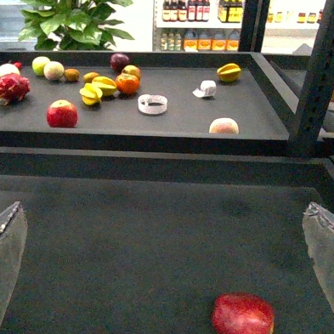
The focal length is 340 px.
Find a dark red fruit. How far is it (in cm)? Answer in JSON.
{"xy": [242, 315], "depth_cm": 47.4}
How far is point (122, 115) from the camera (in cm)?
111.1
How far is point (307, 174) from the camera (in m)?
0.773
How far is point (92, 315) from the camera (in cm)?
53.6
